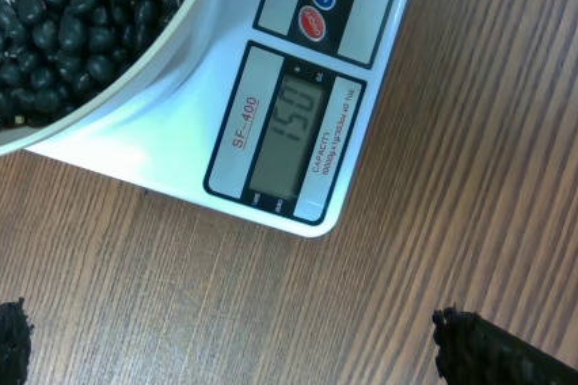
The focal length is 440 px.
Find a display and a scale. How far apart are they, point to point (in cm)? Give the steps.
Display: pixel (292, 126), depth ≈ 19.1 cm
Scale: pixel (235, 138), depth ≈ 18.8 cm
Gap in the image plane ≈ 2.5 cm
Depth gap = 19.1 − 18.8 = 0.3 cm
Distance = √(gap in the image plane² + depth gap²) = √(2.5² + 0.3²) = 2.5 cm
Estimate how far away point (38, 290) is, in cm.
21.2
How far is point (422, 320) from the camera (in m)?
0.21
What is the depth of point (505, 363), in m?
0.08
